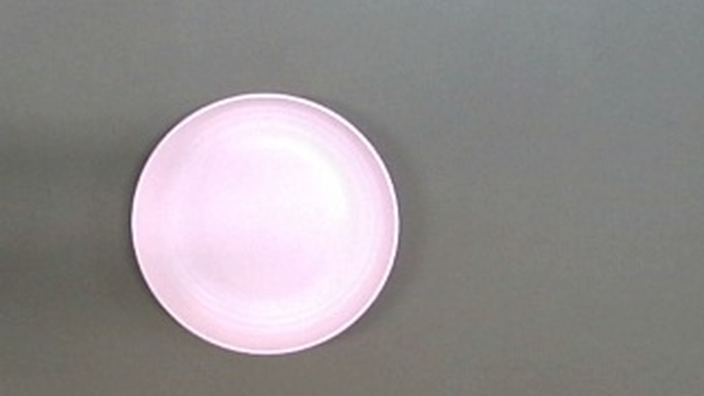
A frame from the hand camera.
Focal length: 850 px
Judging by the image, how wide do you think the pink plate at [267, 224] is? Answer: 19.9 cm
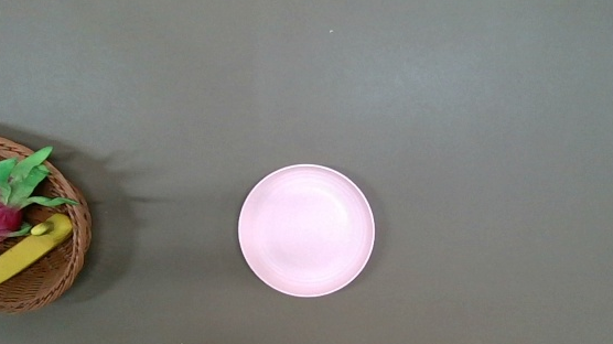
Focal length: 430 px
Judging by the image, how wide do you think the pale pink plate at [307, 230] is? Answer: 19.9 cm
